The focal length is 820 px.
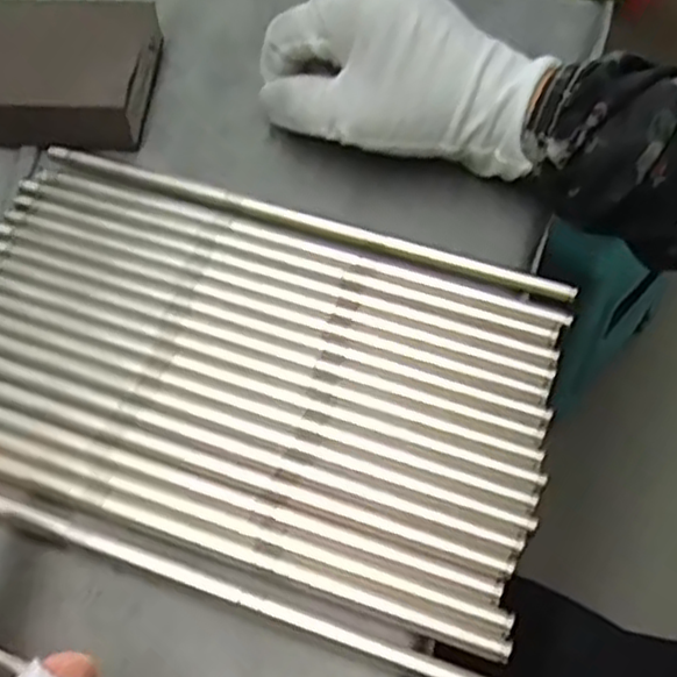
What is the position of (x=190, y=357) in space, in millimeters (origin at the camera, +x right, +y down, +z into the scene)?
(-55, 7, 299)

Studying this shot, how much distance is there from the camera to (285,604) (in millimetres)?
254

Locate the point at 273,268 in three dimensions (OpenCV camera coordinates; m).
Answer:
(-0.025, -0.028, 0.320)

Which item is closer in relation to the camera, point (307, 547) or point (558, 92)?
point (307, 547)

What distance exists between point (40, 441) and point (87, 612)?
0.205ft

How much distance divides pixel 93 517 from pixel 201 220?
0.418 feet

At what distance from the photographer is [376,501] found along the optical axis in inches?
10.64

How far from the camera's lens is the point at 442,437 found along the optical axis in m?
0.281

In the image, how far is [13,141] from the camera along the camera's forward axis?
359 millimetres

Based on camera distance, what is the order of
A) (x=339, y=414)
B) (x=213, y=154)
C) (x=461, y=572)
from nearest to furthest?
(x=461, y=572) < (x=339, y=414) < (x=213, y=154)

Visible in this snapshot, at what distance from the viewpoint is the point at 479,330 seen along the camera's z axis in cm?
30.4

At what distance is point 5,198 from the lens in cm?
34.5

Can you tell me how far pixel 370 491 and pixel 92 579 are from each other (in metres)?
0.095

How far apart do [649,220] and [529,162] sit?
4.9 centimetres

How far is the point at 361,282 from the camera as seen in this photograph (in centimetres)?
31.6

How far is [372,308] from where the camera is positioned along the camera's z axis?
310 mm

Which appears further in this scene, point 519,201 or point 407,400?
point 519,201

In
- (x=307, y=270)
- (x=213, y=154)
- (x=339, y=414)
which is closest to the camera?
(x=339, y=414)

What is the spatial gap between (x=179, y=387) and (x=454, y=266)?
0.114 metres

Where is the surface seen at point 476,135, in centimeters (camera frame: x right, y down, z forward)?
(5.3, -7.8, 31.7)

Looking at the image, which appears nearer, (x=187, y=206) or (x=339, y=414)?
(x=339, y=414)

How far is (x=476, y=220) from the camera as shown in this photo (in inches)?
13.12

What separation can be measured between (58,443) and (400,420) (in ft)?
0.393
